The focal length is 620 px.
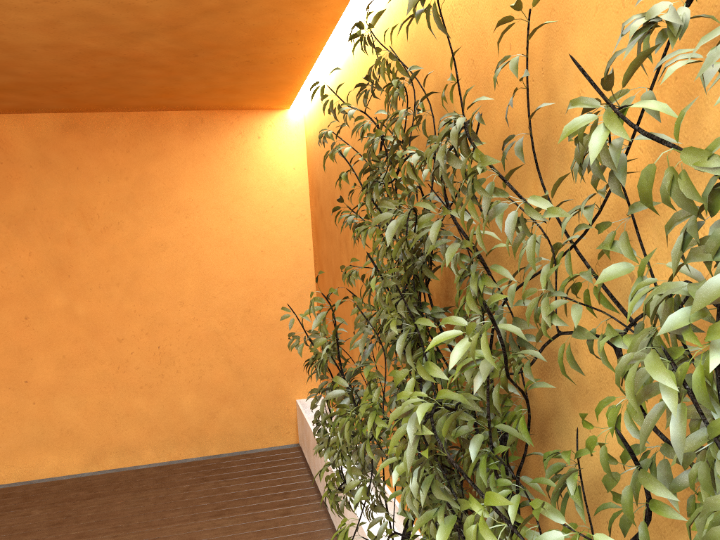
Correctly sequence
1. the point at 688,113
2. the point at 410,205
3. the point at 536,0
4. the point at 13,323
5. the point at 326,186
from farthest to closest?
1. the point at 13,323
2. the point at 326,186
3. the point at 410,205
4. the point at 536,0
5. the point at 688,113

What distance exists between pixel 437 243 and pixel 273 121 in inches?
165

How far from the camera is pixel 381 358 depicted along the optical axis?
349 cm

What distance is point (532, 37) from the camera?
1.65m

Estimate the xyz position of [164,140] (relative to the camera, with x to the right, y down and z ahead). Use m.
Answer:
(-1.65, -1.09, 5.29)

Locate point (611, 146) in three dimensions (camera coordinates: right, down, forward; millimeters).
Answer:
(437, -214, 1084)

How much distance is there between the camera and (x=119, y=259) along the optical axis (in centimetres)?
525

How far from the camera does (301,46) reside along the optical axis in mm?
3726

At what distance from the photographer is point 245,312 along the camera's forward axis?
217 inches

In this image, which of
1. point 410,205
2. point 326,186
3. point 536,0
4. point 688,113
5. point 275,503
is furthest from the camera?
point 326,186

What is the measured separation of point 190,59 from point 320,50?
802mm

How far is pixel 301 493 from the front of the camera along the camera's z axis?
4524 mm

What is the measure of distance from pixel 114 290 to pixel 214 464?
1.68 metres

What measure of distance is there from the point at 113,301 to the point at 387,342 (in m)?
4.31

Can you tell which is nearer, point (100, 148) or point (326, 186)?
point (326, 186)

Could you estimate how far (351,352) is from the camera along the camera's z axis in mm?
4278

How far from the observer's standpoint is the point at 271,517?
4.17m

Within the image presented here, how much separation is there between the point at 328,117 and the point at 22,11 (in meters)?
2.06

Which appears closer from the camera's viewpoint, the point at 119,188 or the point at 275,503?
the point at 275,503

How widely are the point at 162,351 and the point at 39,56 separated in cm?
261

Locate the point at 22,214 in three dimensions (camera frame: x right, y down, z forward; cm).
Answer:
(-274, -45, 506)

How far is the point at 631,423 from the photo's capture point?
1116 millimetres

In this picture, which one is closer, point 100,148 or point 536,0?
point 536,0
